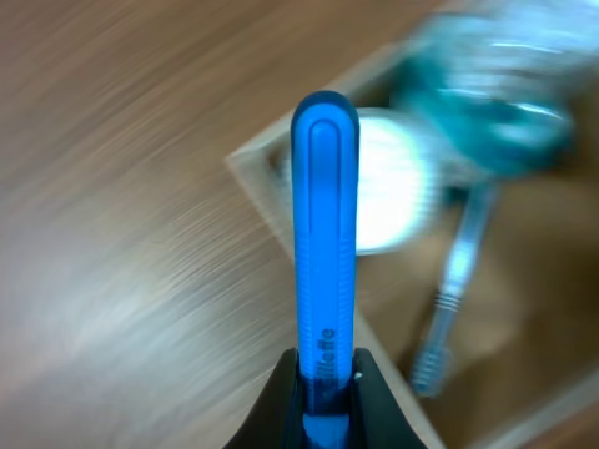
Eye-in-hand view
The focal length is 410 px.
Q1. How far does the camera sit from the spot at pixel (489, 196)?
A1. Approx. 28.3 centimeters

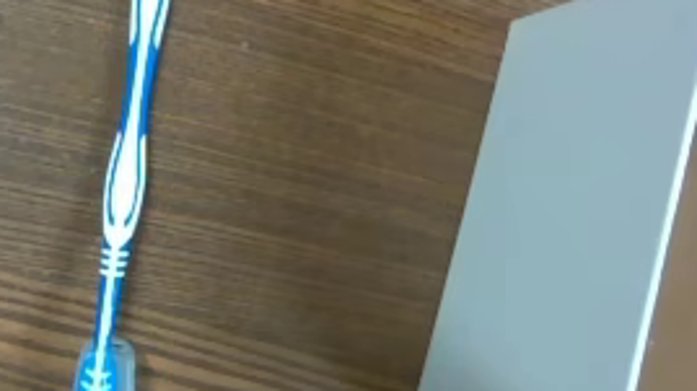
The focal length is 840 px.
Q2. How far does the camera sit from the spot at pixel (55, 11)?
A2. Approx. 28.0 centimeters

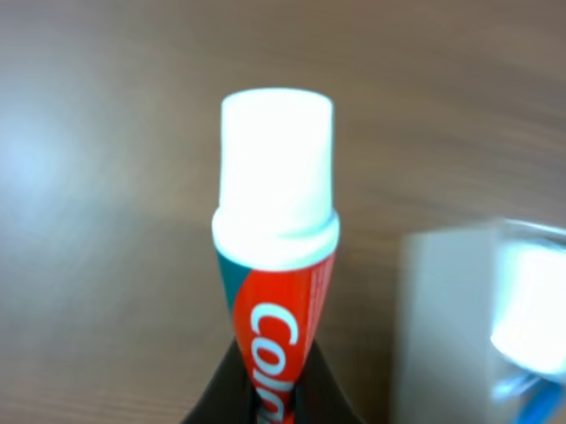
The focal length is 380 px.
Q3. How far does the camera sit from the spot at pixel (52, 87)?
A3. Approx. 24.6 centimeters

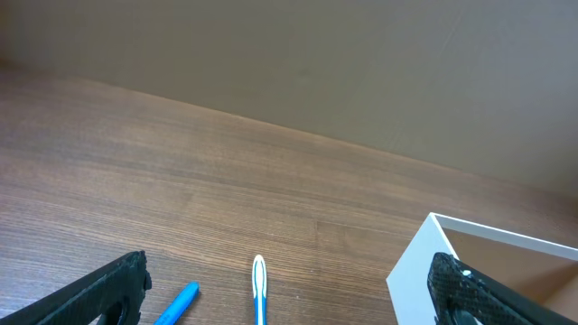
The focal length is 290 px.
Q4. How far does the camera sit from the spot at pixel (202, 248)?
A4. Approx. 30.1 centimeters

